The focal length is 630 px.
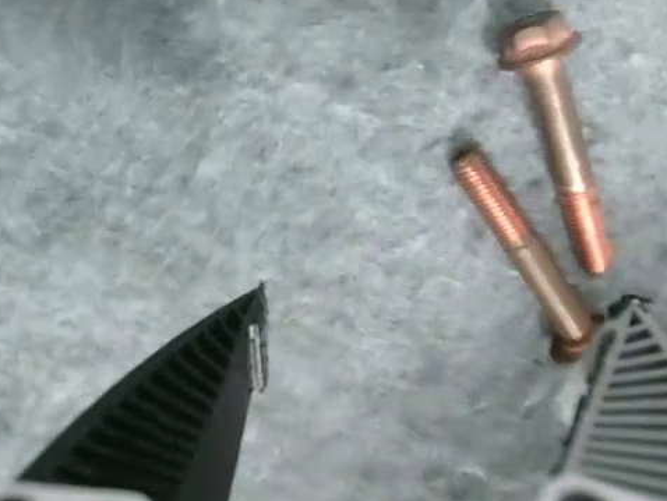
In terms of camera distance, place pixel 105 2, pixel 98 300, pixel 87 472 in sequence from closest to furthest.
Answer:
pixel 87 472 < pixel 105 2 < pixel 98 300

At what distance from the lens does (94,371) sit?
0.174 m

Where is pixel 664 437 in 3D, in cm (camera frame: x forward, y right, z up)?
(8.8, 4.4, -2.5)

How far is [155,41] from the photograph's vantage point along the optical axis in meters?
0.152

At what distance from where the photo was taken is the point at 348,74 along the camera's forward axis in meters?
0.163

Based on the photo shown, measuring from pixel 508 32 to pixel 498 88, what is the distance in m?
0.016

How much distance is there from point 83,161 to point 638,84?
0.152 m

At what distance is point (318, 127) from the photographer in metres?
0.166

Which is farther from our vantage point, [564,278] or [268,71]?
[564,278]

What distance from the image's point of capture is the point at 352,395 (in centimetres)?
19.1

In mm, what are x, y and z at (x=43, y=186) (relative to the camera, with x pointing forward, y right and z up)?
(157, -74, 16)

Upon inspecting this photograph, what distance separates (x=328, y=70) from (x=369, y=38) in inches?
0.52

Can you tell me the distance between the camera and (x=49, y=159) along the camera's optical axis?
0.155m

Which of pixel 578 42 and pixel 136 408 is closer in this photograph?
pixel 136 408

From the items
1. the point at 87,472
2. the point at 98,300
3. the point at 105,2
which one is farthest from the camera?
the point at 98,300

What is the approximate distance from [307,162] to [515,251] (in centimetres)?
6.3

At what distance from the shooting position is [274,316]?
0.179 meters

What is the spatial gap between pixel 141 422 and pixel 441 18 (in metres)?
0.125

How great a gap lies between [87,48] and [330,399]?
11.8cm

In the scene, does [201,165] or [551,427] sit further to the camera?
[551,427]

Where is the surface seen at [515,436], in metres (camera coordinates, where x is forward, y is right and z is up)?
(0.205, 0.056, -0.058)

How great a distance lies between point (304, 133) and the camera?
0.165m

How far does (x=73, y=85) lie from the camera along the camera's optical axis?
15.1 centimetres
